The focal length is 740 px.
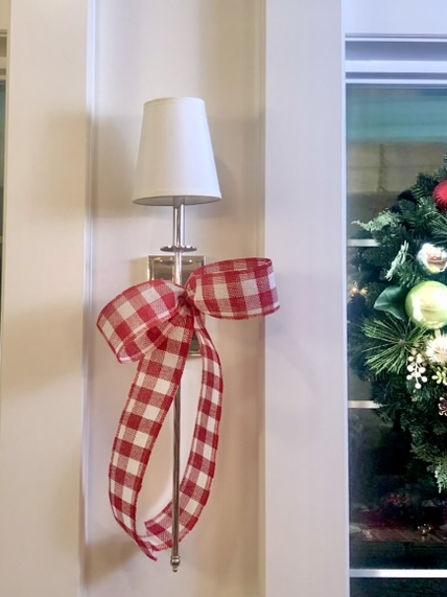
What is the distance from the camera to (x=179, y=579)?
4.51 ft

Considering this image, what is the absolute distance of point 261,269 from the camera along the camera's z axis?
1.25 metres

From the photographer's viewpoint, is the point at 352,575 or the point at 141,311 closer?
the point at 141,311

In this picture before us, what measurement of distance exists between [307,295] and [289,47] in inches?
18.2

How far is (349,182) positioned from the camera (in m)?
1.51

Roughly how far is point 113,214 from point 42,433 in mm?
425

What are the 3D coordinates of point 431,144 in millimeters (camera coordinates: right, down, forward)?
(423, -314, 1536)

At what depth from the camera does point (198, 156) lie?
1.23 meters

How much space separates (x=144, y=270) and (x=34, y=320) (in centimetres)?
23

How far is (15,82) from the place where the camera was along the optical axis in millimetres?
1329

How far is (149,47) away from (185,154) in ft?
1.08

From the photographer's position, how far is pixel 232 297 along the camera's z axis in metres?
1.25

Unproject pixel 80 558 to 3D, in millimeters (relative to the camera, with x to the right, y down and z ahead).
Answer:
(-253, 461, 1309)

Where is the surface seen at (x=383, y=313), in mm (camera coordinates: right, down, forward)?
(306, 27, 1446)

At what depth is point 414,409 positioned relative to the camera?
4.72 feet

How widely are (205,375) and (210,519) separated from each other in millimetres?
289

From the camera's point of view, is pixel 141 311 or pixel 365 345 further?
pixel 365 345

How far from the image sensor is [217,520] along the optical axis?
1.39 m

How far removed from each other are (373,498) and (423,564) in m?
0.17

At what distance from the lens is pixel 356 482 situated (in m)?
1.49
